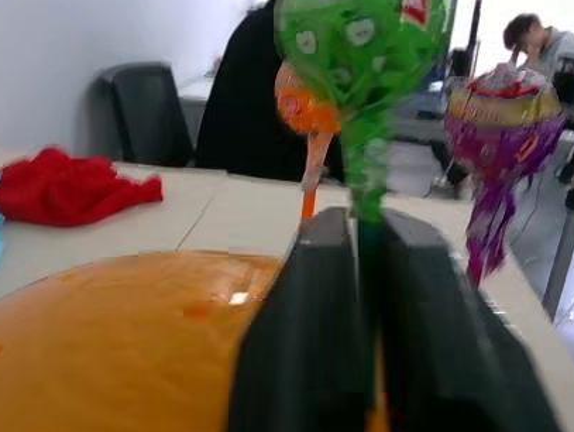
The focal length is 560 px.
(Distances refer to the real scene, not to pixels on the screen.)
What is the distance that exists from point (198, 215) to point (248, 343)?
27.31 inches

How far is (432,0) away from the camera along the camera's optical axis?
0.093 meters

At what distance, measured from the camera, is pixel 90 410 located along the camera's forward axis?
0.103 meters

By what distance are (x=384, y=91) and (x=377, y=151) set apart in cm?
1.0

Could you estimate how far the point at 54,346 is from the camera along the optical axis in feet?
0.386

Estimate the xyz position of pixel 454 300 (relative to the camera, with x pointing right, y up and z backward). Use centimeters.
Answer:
(2.0, -1.0, -6.8)

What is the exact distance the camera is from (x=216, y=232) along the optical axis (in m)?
0.711

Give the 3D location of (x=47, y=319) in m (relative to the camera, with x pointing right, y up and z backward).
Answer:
(-0.053, -0.023, -0.126)

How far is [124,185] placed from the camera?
29.64 inches

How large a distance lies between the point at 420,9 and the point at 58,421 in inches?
3.76

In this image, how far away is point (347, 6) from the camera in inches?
3.56

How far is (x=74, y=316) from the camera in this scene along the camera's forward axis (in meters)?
0.126

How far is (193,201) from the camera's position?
0.792 m

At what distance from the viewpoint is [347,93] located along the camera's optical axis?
0.307 ft

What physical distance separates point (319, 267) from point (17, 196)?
0.692m

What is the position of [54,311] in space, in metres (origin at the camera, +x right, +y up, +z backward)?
(-0.052, -0.021, -0.129)
